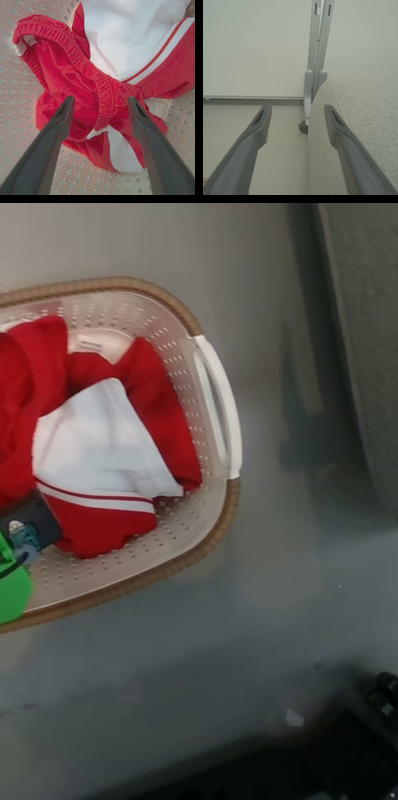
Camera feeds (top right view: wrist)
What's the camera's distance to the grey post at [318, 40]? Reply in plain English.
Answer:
Estimated at 57.8 centimeters.
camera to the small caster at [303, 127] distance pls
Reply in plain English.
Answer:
Maybe 60.8 centimeters.
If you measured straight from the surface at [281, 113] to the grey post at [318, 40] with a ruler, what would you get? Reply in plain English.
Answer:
Looks like 40.9 centimeters.
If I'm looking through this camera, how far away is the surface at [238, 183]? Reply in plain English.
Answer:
About 5.6 centimeters from the camera.
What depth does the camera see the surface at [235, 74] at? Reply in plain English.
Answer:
Depth: 64.1 centimeters.
